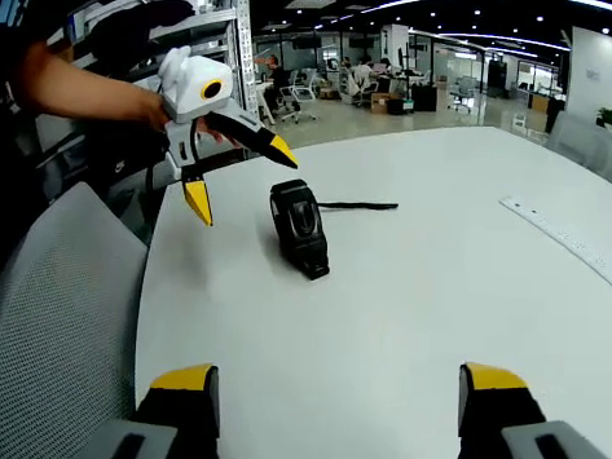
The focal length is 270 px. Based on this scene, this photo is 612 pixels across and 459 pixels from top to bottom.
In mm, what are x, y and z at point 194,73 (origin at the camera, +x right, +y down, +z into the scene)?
(-122, -164, 240)

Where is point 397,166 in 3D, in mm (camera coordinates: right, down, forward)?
(188, -134, 537)

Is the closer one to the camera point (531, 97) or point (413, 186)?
point (413, 186)

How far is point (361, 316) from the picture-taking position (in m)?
0.250

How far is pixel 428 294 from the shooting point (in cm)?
25.8

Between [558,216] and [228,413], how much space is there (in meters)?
0.564

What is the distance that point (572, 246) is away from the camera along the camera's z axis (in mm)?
271

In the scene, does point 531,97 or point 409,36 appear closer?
point 531,97

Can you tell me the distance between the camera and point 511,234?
0.315 m

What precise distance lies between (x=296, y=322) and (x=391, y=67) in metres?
5.838

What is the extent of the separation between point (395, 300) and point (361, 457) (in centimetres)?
15.8

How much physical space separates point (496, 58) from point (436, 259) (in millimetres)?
6817

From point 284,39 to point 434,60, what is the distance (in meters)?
3.306

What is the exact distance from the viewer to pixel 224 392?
19.7 cm

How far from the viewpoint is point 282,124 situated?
4.237 metres

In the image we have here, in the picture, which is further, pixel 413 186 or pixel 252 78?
pixel 252 78

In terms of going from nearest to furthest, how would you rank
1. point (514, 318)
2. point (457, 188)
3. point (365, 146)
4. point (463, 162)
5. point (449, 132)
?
1. point (514, 318)
2. point (457, 188)
3. point (463, 162)
4. point (365, 146)
5. point (449, 132)

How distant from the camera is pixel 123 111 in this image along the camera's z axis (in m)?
0.273

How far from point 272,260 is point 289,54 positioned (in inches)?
246.25

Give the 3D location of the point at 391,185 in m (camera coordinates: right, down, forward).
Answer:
(0.150, -0.079, 0.466)

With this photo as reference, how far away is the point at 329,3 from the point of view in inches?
163.07

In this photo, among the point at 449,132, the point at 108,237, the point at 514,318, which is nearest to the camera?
the point at 514,318

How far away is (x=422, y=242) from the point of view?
0.328 meters
